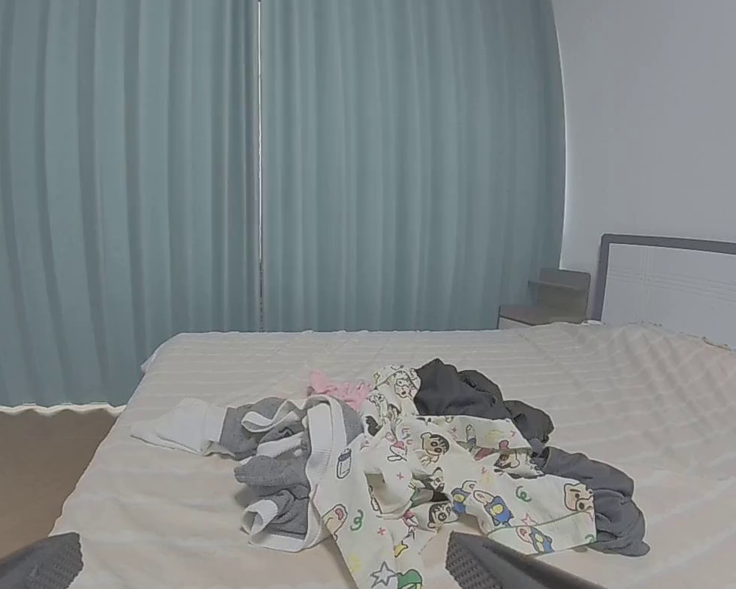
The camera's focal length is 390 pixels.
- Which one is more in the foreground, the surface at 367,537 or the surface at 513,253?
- the surface at 367,537
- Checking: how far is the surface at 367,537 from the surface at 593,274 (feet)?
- 6.7 feet
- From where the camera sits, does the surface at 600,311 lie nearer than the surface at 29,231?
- no
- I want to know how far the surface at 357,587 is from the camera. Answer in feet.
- 1.0 feet
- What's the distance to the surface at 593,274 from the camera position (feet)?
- 6.5 feet
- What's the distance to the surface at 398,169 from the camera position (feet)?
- 6.0 feet
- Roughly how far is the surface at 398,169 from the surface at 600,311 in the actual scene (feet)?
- 4.0 feet
